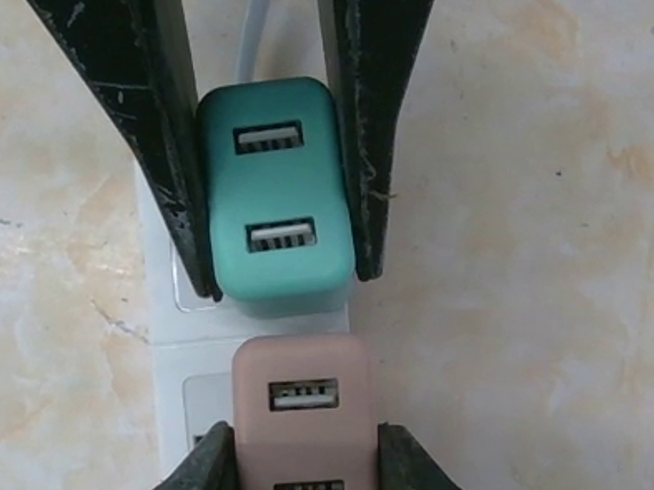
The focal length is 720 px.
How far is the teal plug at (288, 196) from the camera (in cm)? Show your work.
Physical span ≈ 2.4 cm
Edges: (209, 207), (343, 190)
Span in pixels = √((343 - 209)² + (207 - 190)²) = 135 px
Depth = focal length × physical span / span in pixels = 720 × 2.4 / 135 = 12.8 cm
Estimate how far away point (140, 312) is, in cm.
20.3
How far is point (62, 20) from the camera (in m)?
0.096
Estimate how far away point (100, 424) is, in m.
0.201
